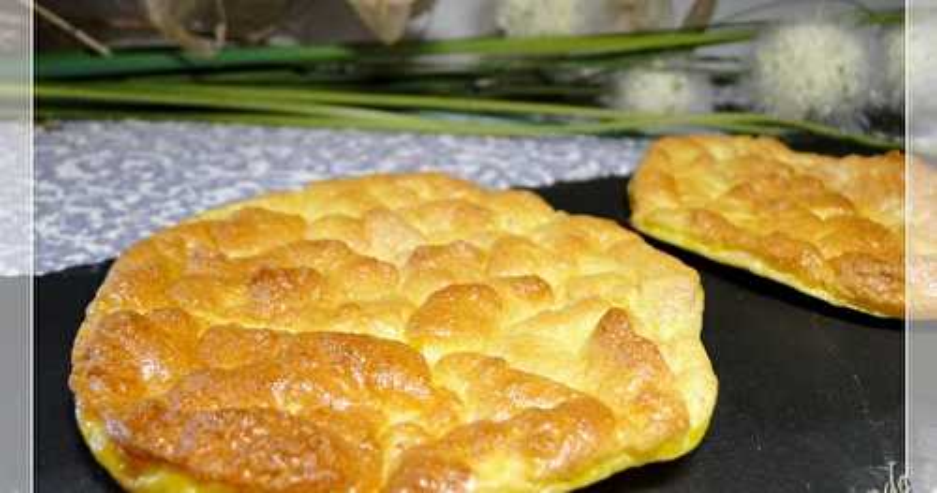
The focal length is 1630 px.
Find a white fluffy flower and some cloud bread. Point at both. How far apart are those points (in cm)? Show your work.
White fluffy flower: pixel (812, 72), depth: about 53.0 cm
Cloud bread: pixel (782, 214), depth: about 44.9 cm
Offset in the image plane: about 5.4 cm
Depth offset = 53.0 - 44.9 = 8.1 cm
Straight-line distance = sqrt(offset in the image plane^2 + depth offset^2) = sqrt(5.4^2 + 8.1^2) = 9.7 cm
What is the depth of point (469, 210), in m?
0.44
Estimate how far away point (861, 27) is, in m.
0.54
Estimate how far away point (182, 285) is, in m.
0.40
